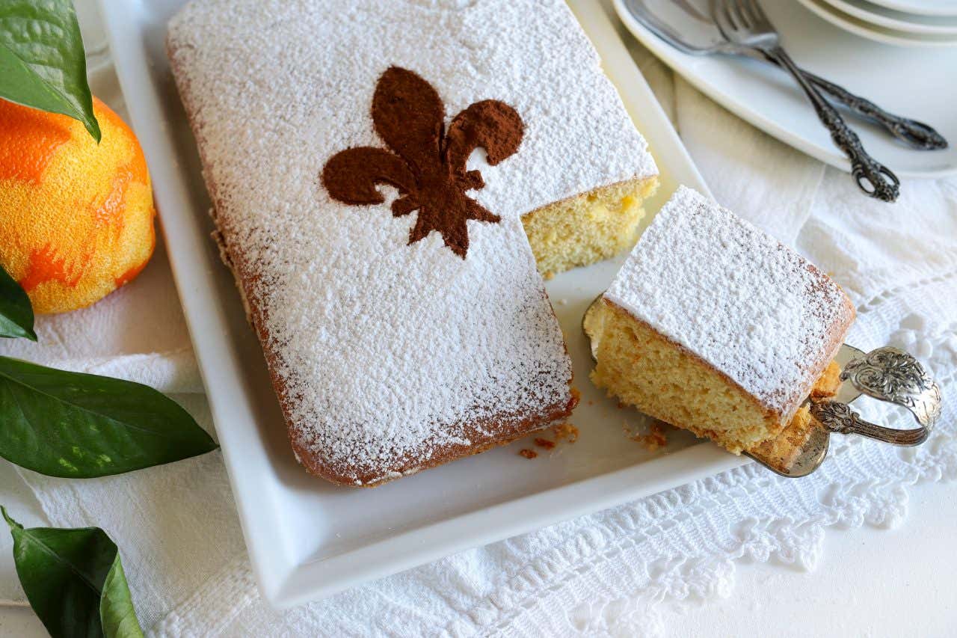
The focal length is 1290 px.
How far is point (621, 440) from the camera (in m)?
0.589
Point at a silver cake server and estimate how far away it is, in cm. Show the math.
Location: (837, 410)
Opposite edges: (594, 358), (938, 410)
Span in pixels = sqrt((938 - 594)^2 + (410 - 358)^2) = 348 px
Actual span ≈ 14.9 cm
Depth = focal length * actual span / span in pixels = 1290 * 14.9 / 348 = 55.2 cm
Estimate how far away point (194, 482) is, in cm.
57.9
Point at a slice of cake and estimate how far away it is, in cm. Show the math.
Location: (717, 327)
Opposite edges: (617, 275), (819, 376)
Span in pixels = sqrt((819 - 617)^2 + (376 - 275)^2) = 226 px
Actual span ≈ 9.6 cm
Depth = focal length * actual span / span in pixels = 1290 * 9.6 / 226 = 54.8 cm
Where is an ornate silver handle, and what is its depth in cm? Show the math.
Location: (844, 136)
Opposite edges: (773, 48), (894, 200)
Span in pixels = sqrt((894 - 773)^2 + (200 - 48)^2) = 194 px
Actual span ≈ 9.8 cm
Depth = focal length * actual span / span in pixels = 1290 * 9.8 / 194 = 65.2 cm
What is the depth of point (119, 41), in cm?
64.7
